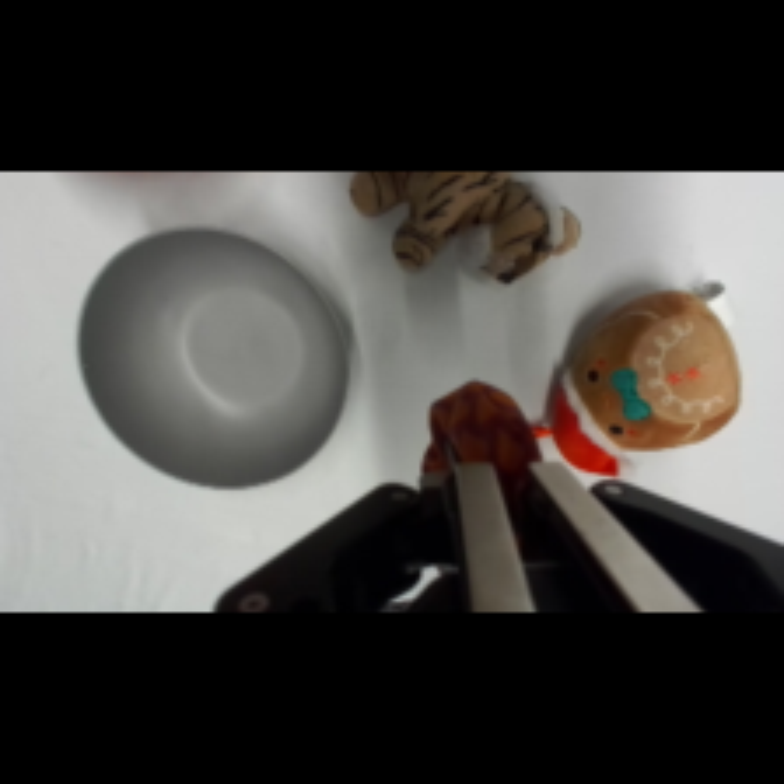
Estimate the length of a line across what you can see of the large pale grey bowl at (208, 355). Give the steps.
Actual span ≈ 17.7 cm
Edges: (115, 262), (311, 458)
Apparent span = √((311 − 115)² + (458 − 262)²) = 277 px
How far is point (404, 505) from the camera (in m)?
0.104
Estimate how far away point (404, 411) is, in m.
0.351
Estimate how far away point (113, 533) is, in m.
0.387
